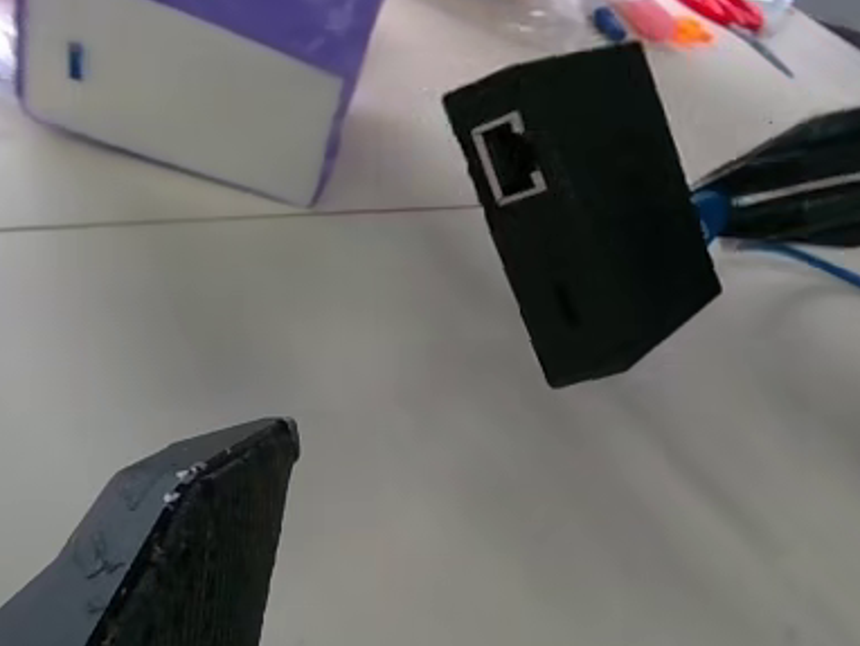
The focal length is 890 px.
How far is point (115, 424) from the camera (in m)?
0.19
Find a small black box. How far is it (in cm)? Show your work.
Pixel: (577, 174)
Edge pixels: (538, 61), (641, 357)
Apparent span = sqrt((641 - 538)^2 + (357 - 61)^2) = 313 px
Actual span ≈ 6.4 cm
Distance = focal length * actual span / apparent span = 890 * 6.4 / 313 = 18.2 cm
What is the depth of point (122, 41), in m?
0.24
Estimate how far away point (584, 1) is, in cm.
51.2
